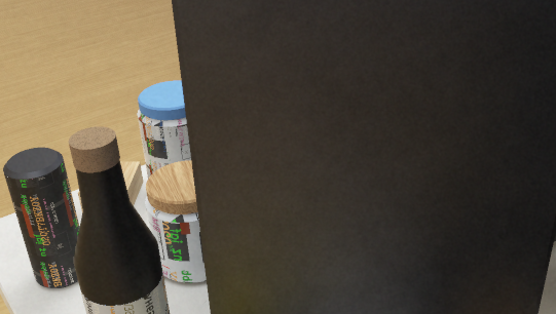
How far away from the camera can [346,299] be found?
0.483m

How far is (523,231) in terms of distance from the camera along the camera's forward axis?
0.442m

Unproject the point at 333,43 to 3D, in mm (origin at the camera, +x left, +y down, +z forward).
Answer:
(-32, -65, 383)

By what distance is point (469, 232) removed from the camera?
44.5cm

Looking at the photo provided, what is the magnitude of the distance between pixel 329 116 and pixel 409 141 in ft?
0.171

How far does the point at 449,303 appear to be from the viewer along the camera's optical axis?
47.8 cm

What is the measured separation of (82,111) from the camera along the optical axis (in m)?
2.449

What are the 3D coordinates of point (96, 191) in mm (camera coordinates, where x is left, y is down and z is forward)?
(117, 22, 422)

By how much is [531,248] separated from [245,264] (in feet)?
0.637

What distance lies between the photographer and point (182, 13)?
380 mm

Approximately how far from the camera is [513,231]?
0.443m

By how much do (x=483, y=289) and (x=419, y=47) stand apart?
18.9cm

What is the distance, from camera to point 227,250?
0.467 metres

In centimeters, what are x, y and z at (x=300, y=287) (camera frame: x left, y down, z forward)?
(-1.6, 9.5, 48.0)

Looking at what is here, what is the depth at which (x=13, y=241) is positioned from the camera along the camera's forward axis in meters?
0.709
